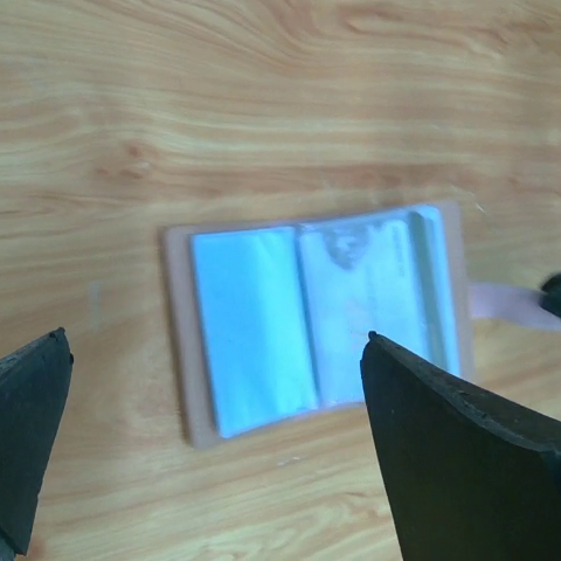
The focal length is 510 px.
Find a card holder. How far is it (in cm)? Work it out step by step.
Position in the image: (289, 286)
Edge pixels: (310, 219), (329, 409)
Size in pixels = √((329 − 310)² + (409 − 219)²) = 191 px
Physical size ≈ 9.9 cm
Distance = focal length × physical size / size in pixels = 510 × 9.9 / 191 = 26.4 cm
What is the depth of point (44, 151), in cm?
21.6
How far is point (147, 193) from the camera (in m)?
0.23
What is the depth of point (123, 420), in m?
0.23
